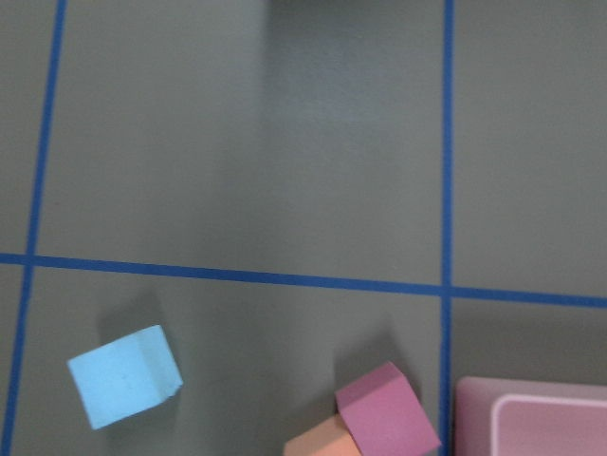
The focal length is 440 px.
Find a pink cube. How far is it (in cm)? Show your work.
Pixel: (384, 417)
Edges: (352, 437), (418, 401)
Size in pixels = √((418 − 352)² + (437 − 401)²) = 75 px
Physical size ≈ 5.8 cm
Distance from the camera = focal length × physical size / size in pixels = 440 × 5.8 / 75 = 34.0 cm
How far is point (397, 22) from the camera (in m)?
0.45
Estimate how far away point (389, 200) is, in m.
0.43
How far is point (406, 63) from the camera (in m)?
0.45
